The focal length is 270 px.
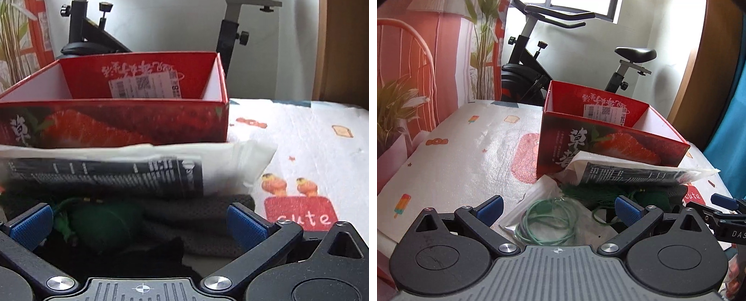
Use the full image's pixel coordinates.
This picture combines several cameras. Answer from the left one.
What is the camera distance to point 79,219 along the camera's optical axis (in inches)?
8.24

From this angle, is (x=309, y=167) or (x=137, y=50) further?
(x=137, y=50)

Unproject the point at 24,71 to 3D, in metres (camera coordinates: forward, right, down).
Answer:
(0.705, -0.498, -0.250)

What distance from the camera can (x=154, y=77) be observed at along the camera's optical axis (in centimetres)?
45.4

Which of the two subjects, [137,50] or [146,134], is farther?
[137,50]

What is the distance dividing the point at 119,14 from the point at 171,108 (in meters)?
1.103

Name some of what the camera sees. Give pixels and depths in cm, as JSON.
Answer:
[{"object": "exercise bike", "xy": [78, 19], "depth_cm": 88.8}, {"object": "white printed cover", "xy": [331, 171], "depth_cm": 35.2}, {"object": "red strawberry-print box", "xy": [109, 121], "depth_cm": 26.1}]

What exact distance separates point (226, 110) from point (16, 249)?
212 mm

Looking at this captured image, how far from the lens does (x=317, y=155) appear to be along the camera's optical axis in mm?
390

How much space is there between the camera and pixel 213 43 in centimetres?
115.3

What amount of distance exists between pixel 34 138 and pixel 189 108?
0.188 m

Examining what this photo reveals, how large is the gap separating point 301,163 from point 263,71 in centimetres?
93.5

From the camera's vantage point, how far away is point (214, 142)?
264 millimetres

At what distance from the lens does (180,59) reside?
43.6 centimetres

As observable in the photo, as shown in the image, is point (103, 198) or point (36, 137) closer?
point (103, 198)

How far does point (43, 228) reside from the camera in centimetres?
11.6

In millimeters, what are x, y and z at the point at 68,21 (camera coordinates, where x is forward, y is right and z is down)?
(1007, -500, -578)

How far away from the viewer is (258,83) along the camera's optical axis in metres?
1.237
